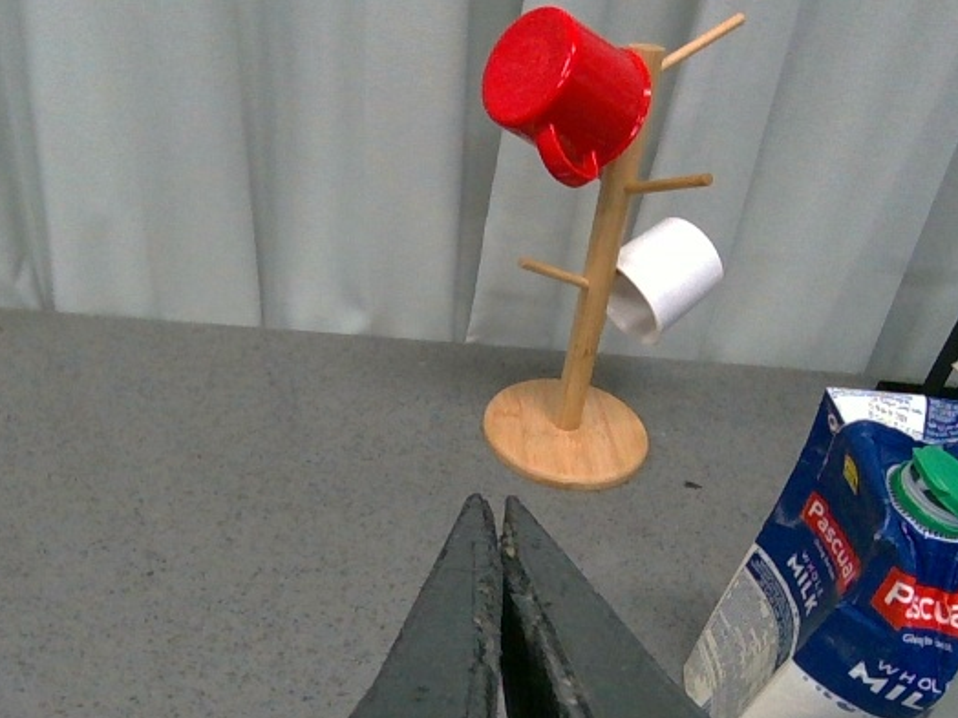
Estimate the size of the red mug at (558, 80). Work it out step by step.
Physical size ≈ 9.3 cm
Edges: (505, 31), (627, 145)
Size in the image = √((627 − 505)² + (145 − 31)²) = 167 px
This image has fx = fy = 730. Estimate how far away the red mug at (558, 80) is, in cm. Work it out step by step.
Distance from the camera = focal length × physical size / size in the image = 730 × 9.3 / 167 = 40.7 cm
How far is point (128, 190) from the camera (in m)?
0.64
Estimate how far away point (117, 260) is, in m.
0.68
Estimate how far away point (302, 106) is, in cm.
60.0
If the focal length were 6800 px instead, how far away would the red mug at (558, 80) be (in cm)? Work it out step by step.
Distance from the camera = focal length × physical size / size in the image = 6800 × 9.3 / 167 = 378.7 cm
